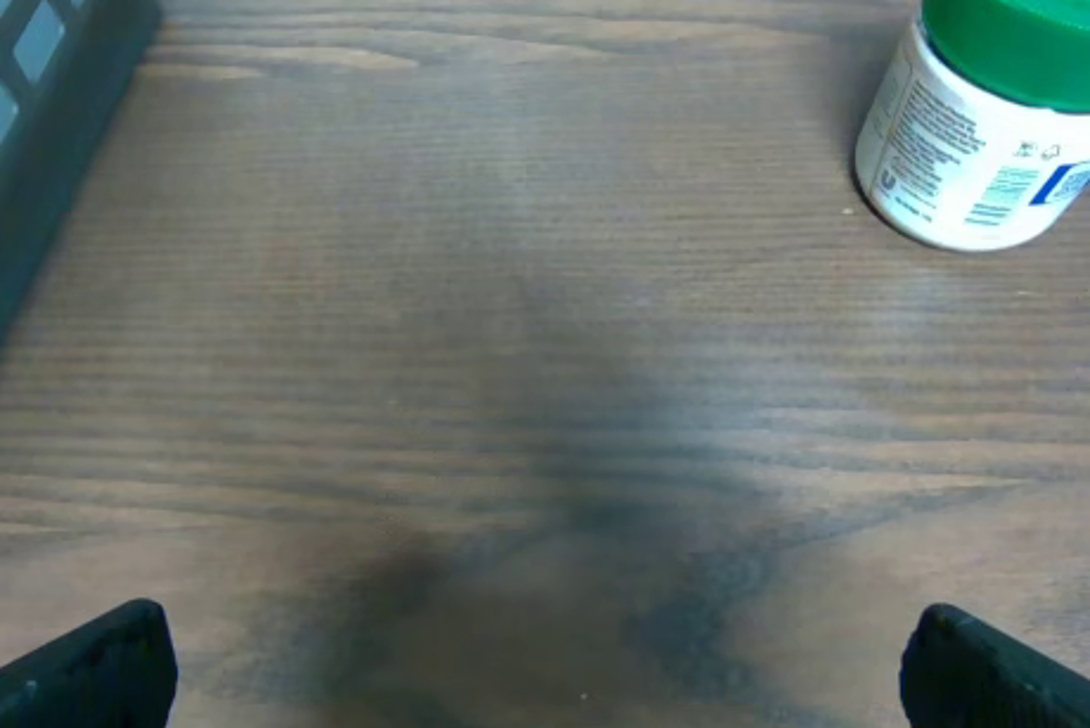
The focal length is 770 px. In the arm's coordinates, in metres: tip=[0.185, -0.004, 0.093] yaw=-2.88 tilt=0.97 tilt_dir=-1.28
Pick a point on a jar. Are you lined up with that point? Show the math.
Jar: at (1022, 110)
Going straight down, the gripper lands at: (542, 724)
Error right in the picture ≈ 0.124 m
Error up in the picture ≈ 0.139 m
Picture right, in the arm's axes = (cos(yaw), sin(yaw)) = (cos(-2.88), sin(-2.88)) = (-0.966, -0.259)
Picture up, in the arm's axes = (-sin(yaw), cos(yaw)) = (0.259, -0.966)
Move = error right × picture right + error up × picture up = 0.124 × (-0.966, -0.259) + 0.139 × (0.259, -0.966) = (-0.084, -0.166) m
Goal = tip + move = (0.185, -0.004) + (-0.084, -0.166) = (0.101, -0.170) m
Length of the move = √((-0.084)² + (-0.166)²) = 0.186 m
Lined up (within 0.02 m)? 0.186 ≥ 0.02, so no
